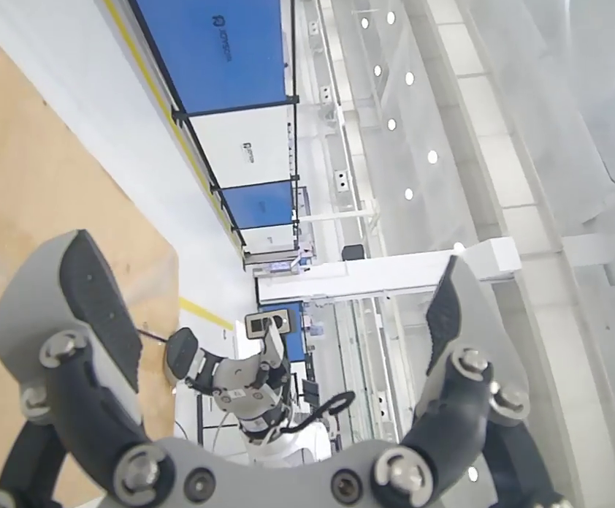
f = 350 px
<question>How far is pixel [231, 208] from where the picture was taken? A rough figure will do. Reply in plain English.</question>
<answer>Around 4.8 meters.</answer>
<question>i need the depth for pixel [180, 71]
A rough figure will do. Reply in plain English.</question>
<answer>Maybe 2.6 meters.</answer>
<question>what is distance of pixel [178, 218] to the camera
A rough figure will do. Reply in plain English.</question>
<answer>Pixel [178, 218] sits about 3.0 meters away.</answer>
